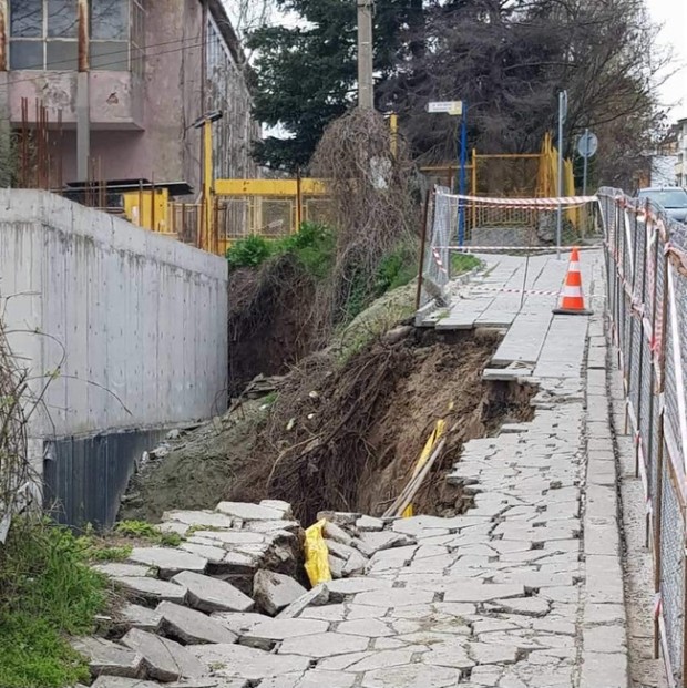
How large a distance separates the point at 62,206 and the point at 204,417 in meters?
8.53

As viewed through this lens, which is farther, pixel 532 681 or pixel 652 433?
pixel 652 433

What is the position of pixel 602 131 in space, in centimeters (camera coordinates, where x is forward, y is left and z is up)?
(3988, -842, 693)

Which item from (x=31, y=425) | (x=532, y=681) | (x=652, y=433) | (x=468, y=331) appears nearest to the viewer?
(x=532, y=681)

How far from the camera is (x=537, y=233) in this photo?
85.0ft

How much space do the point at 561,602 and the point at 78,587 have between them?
7.35 ft

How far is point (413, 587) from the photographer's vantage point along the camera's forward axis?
248 inches

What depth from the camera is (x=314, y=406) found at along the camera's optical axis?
47.2ft

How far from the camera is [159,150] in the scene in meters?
31.6

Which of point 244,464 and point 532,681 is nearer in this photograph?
point 532,681

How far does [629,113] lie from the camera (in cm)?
3688

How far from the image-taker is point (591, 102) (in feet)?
107

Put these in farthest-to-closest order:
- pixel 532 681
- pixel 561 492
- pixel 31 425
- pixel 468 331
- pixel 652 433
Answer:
1. pixel 468 331
2. pixel 31 425
3. pixel 561 492
4. pixel 652 433
5. pixel 532 681

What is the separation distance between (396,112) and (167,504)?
1937 centimetres

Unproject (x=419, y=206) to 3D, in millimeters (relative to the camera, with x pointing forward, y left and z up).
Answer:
(21938, -1359, 2461)

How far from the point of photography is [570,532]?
7.04 metres

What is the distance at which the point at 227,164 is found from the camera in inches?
1747

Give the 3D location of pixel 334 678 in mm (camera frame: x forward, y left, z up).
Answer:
(4965, 38, -1356)

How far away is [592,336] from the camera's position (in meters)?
14.2

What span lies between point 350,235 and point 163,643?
16102mm

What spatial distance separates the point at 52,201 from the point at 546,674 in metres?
8.43

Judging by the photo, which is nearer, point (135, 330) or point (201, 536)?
point (201, 536)

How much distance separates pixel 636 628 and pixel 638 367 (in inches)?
107
